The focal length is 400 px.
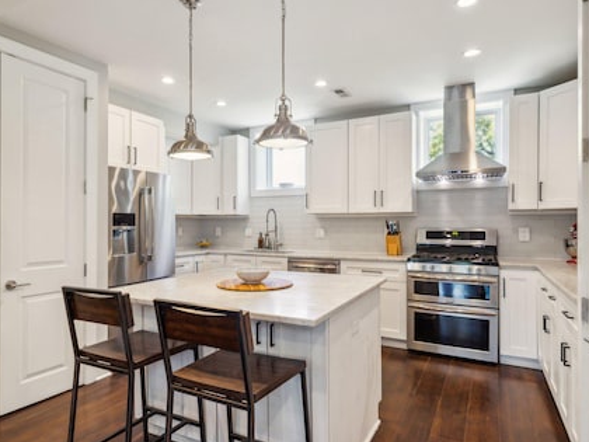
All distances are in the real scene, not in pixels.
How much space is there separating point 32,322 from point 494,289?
3.77 metres

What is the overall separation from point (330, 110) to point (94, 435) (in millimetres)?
3953

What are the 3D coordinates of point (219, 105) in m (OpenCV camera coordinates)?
(-0.87, -1.30, 4.55)

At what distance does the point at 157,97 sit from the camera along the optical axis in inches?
168

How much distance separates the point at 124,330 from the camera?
1.69 metres

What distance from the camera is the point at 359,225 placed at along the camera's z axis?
4960 millimetres

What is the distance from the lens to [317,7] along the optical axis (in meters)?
2.53

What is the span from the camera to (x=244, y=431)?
6.87ft

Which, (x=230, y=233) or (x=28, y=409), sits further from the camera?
(x=230, y=233)

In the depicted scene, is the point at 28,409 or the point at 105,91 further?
the point at 105,91

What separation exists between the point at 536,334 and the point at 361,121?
2.64 meters

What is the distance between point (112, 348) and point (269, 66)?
8.47 feet

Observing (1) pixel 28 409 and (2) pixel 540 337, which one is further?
(2) pixel 540 337

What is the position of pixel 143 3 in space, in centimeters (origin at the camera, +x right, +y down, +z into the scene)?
(-92, -132, 241)

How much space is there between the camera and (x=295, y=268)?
14.9 feet

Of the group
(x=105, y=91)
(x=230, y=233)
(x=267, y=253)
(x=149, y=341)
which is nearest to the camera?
(x=149, y=341)

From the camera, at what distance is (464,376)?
137 inches

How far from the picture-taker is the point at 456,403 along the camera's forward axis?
2.95m

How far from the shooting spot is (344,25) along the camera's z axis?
9.13 ft

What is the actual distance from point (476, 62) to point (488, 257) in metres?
1.84

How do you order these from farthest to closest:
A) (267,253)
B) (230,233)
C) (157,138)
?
1. (230,233)
2. (267,253)
3. (157,138)

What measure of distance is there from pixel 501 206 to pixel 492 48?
1.72 metres

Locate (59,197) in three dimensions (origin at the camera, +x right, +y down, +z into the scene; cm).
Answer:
(-175, -18, 287)
